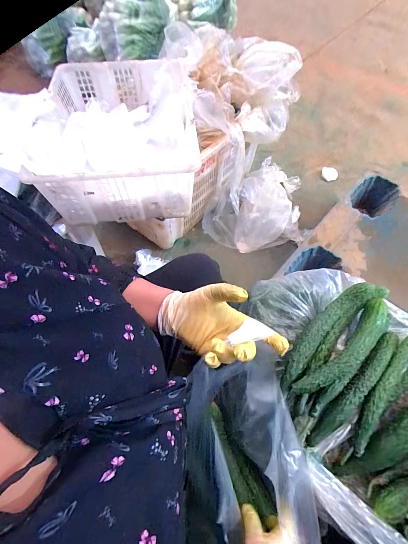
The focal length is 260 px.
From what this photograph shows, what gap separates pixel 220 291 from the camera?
0.337 meters

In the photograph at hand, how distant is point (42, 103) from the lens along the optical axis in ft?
1.877

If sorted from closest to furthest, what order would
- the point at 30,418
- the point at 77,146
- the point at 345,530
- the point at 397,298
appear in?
the point at 30,418
the point at 345,530
the point at 77,146
the point at 397,298

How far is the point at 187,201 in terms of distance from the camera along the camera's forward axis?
1.979 ft

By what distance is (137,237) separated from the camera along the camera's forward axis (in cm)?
111.5

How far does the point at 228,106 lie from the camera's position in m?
0.823

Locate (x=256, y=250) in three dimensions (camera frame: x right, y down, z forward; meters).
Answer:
(0.209, -0.085, 1.045)

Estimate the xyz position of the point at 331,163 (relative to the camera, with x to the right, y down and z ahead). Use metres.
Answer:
(0.625, -0.530, 1.282)

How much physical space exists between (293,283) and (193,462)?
1.252 feet

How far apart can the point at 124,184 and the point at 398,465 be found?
28.20 inches

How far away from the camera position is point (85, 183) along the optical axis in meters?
0.510

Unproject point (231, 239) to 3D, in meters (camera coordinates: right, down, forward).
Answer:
(0.109, -0.131, 1.041)

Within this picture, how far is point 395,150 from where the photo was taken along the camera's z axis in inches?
50.98

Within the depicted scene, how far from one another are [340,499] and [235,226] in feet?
2.752

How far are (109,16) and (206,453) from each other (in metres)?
1.524

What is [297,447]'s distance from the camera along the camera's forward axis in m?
0.402

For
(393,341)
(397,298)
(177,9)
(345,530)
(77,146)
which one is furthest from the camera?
(177,9)

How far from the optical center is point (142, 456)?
0.214 meters

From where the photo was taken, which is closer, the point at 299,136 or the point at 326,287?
the point at 326,287

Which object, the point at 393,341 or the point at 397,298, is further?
the point at 397,298

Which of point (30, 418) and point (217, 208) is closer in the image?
point (30, 418)

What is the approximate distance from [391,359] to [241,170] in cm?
70.1

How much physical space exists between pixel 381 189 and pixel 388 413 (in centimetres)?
88.7
